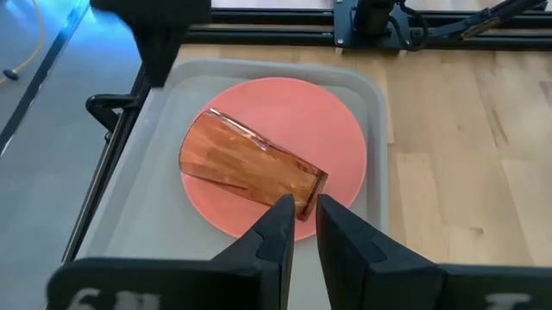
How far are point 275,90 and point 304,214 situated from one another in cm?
19.8

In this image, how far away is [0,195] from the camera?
1280mm

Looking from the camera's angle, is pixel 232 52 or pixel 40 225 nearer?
pixel 232 52

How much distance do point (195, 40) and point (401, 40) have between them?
0.354 metres

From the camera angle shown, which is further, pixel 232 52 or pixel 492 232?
pixel 232 52

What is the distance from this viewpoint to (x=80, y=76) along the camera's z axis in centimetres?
161.6

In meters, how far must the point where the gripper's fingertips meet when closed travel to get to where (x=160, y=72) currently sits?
0.200

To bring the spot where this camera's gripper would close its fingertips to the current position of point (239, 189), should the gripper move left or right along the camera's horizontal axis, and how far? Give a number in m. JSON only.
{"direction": "left", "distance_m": 0.057}

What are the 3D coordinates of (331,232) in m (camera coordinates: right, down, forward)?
(0.016, 0.022, 0.082)

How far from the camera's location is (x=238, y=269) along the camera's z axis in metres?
0.035

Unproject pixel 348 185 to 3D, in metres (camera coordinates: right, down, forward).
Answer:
(0.089, 0.035, 0.356)

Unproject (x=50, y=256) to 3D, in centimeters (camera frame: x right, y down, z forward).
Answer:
(-93.9, 40.5, 113.8)

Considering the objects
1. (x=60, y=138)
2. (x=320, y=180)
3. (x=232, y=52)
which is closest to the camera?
(x=320, y=180)

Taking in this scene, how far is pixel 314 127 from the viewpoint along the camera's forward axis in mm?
404

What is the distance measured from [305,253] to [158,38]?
0.888ft

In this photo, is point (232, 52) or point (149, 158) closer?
point (149, 158)

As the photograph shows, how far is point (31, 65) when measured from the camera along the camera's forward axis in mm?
1669

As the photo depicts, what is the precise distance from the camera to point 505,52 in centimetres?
47.4

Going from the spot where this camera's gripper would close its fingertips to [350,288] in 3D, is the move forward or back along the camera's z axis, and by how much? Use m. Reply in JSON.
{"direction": "back", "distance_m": 0.041}

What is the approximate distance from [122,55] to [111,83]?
0.221 m

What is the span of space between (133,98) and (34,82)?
1.723 meters

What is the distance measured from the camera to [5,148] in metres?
1.400

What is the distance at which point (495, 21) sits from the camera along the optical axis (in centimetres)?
42.1

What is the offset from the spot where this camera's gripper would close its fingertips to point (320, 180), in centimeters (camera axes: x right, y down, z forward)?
(3.9, 0.7, 21.7)

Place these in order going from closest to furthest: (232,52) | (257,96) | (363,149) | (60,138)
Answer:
1. (363,149)
2. (257,96)
3. (232,52)
4. (60,138)

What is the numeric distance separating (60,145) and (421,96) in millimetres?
1638

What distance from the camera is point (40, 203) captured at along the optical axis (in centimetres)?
125.1
